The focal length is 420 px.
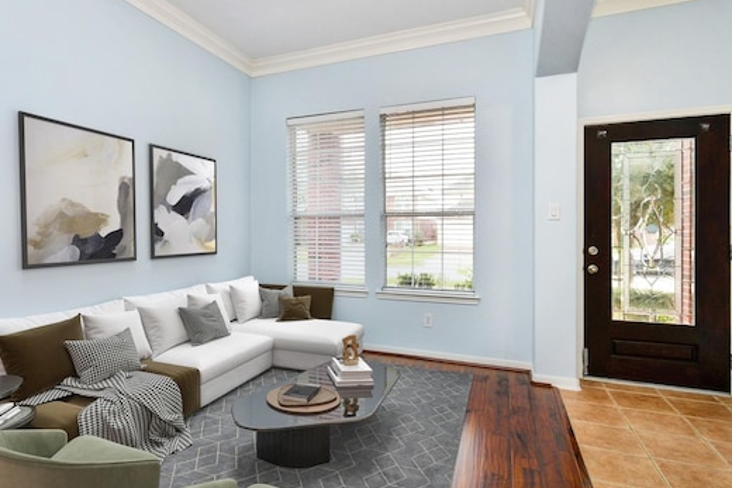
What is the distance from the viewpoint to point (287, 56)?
4731 mm

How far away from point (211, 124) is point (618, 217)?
399 cm

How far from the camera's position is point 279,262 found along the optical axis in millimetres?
4916

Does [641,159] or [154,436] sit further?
[641,159]

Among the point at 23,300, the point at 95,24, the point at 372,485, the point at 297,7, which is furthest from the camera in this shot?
the point at 297,7

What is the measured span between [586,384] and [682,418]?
2.38 feet

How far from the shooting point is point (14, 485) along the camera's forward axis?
1.18m

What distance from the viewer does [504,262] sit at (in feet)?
13.5

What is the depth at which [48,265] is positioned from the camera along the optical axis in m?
2.72

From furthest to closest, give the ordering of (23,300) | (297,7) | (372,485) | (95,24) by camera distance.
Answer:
(297,7) → (95,24) → (23,300) → (372,485)

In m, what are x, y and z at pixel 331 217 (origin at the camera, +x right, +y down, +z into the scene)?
(-0.40, -0.30, 4.76)

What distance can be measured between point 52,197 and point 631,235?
4.55m

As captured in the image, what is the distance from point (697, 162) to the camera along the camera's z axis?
3619 millimetres

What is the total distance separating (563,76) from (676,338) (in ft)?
7.83

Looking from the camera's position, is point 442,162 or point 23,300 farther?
point 442,162

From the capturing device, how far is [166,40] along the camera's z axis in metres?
3.71

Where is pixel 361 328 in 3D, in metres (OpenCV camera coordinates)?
(-0.06, 0.85, 4.23)

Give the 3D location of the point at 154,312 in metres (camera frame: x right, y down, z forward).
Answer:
(-1.66, 0.54, 3.17)

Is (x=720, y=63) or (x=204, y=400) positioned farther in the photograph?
(x=720, y=63)

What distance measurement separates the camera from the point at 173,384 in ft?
8.57

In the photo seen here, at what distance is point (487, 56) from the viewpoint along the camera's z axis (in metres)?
4.11

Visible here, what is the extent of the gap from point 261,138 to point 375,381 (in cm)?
332

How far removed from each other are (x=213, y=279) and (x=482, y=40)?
362 cm
